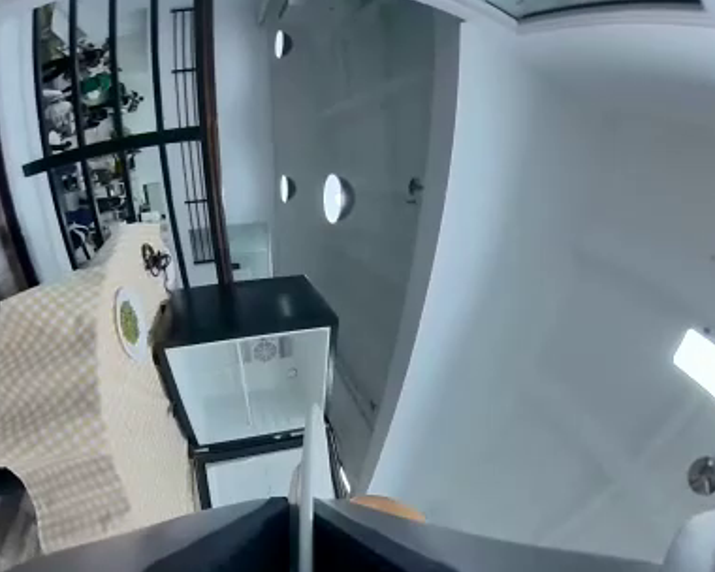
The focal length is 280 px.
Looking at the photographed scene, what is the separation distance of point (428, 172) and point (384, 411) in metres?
1.91

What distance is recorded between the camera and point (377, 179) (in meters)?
3.53

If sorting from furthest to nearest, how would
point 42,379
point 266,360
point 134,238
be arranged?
1. point 266,360
2. point 134,238
3. point 42,379

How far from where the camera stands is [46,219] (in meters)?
0.91

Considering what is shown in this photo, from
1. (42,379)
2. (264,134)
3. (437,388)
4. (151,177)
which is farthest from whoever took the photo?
(264,134)

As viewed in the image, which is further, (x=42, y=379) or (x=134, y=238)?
(x=134, y=238)

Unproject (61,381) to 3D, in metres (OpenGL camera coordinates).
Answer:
(-0.457, -0.124, -0.277)

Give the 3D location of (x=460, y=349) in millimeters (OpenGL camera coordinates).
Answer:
(838, -480, -2272)

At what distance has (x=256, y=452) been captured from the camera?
72.2 cm

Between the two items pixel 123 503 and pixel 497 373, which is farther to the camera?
pixel 497 373

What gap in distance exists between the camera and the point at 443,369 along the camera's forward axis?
229.9 cm

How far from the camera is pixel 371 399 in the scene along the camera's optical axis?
3.90 meters

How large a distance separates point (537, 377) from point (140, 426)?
3.23 m

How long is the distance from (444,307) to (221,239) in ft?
4.89

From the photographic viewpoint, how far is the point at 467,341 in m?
2.27

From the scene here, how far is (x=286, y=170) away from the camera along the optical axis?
531.5 centimetres

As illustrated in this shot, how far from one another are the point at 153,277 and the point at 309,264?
4514 mm

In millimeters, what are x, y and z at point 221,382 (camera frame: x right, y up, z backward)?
(-481, -335, -889)

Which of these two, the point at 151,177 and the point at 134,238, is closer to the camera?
the point at 134,238

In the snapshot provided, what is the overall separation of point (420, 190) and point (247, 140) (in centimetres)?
332.6

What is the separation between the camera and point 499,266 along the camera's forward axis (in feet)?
6.79

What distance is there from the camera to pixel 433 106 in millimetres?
1581

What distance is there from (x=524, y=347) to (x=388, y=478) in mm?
2088
